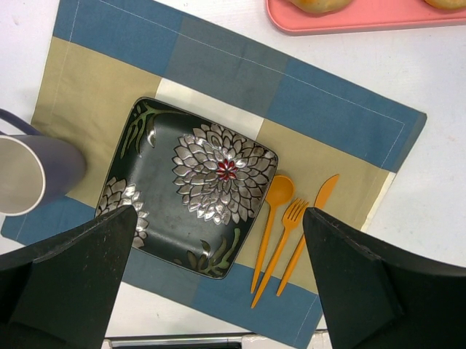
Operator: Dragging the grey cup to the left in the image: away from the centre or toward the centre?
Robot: Away from the centre.
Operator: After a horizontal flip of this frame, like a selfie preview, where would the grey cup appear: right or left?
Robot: Right.
